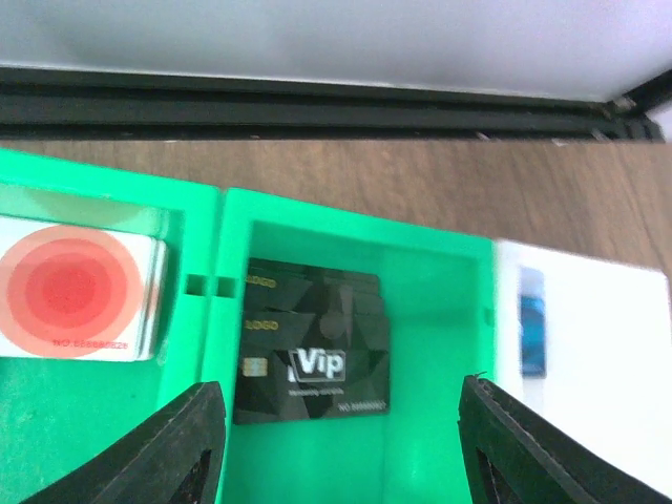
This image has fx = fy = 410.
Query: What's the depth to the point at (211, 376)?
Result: The point at (211, 376) sits 132mm from the camera.
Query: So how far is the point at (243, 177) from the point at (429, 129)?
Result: As the crow flies, the point at (243, 177) to the point at (429, 129) is 161mm.
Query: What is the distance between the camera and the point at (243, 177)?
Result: From where the picture was taken, the point at (243, 177) is about 228mm away.
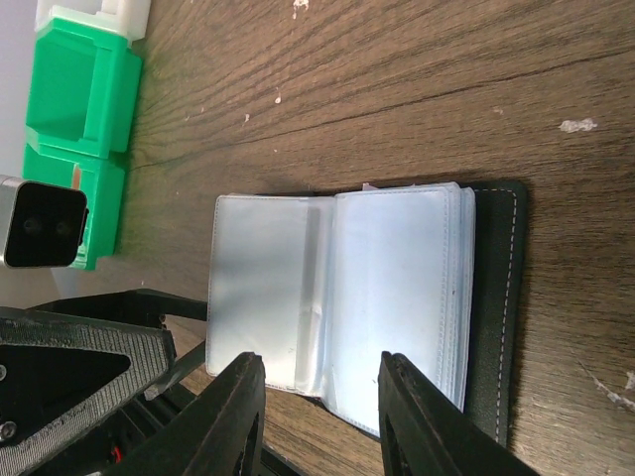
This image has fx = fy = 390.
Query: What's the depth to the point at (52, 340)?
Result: The point at (52, 340) sits 156mm from the camera.
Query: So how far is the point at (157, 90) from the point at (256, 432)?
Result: As the crow flies, the point at (157, 90) to the point at (256, 432) is 372mm.
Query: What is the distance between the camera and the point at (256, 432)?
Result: From where the picture was taken, the point at (256, 432) is about 89mm away.
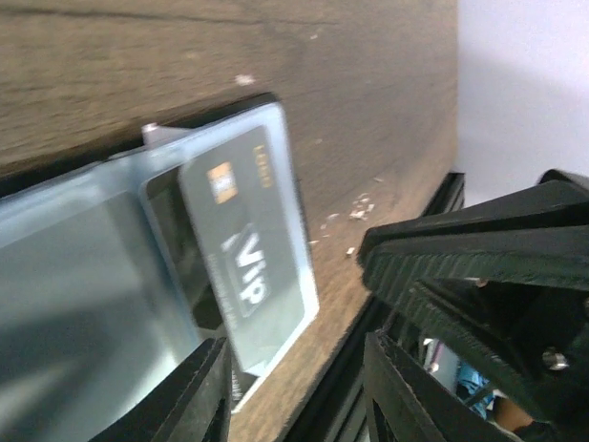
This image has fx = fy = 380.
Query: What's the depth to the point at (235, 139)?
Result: The point at (235, 139) sits 118mm from the camera.
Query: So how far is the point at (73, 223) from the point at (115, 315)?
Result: As the crow flies, the point at (73, 223) to the point at (115, 315) is 24mm.
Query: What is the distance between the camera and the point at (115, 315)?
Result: From where the picture was taken, the point at (115, 315) is about 88mm away.
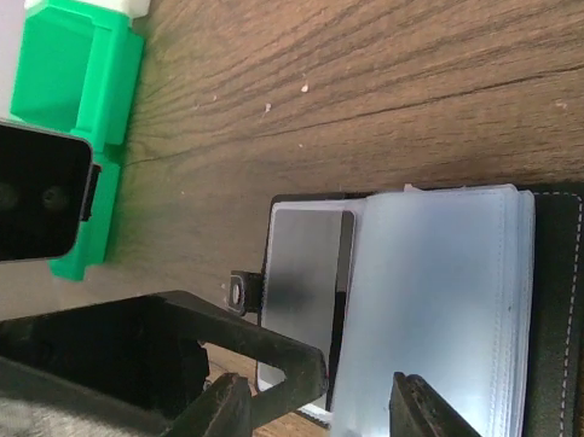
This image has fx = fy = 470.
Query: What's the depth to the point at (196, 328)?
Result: The point at (196, 328) sits 161mm from the camera.
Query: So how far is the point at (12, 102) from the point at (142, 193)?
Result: As the crow flies, the point at (12, 102) to the point at (142, 193) is 230mm.
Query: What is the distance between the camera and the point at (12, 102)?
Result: From where the picture was taken, the point at (12, 102) is about 525mm away.
